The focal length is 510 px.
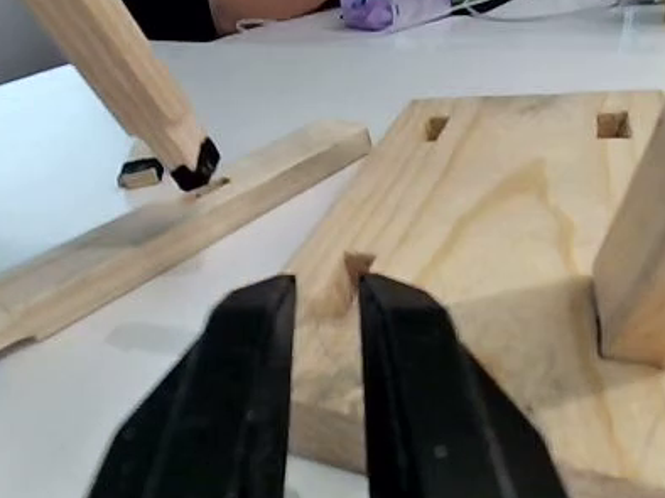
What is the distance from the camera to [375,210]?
0.221m

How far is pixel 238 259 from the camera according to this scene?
0.238m

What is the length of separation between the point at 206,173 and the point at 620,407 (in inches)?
6.86

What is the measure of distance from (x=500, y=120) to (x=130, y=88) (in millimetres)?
179

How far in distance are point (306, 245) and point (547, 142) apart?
0.127m

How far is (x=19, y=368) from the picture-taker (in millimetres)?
191

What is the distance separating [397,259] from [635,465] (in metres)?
0.098

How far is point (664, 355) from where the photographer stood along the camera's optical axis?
12.2cm

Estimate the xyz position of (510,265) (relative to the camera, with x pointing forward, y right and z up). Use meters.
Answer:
(0.171, 0.058, -0.006)

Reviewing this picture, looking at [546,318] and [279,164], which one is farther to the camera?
[279,164]

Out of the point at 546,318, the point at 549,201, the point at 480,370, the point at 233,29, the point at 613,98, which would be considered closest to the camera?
the point at 480,370

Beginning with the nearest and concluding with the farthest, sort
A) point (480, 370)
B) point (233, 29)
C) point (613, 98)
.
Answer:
point (480, 370) → point (613, 98) → point (233, 29)

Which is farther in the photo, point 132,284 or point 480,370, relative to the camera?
point 132,284

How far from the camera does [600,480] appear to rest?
10.4 centimetres

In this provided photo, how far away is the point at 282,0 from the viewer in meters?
0.848

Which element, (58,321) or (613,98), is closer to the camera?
(58,321)

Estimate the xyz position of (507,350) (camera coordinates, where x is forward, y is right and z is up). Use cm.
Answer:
(13.9, 4.7, -2.7)

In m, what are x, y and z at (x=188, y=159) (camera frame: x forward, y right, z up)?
(0.214, -0.060, 0.037)

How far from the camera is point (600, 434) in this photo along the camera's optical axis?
11.0 cm

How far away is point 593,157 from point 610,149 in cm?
1.1

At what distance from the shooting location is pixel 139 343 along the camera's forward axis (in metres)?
0.194

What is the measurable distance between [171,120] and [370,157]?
99 mm

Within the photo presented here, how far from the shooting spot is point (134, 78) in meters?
0.190
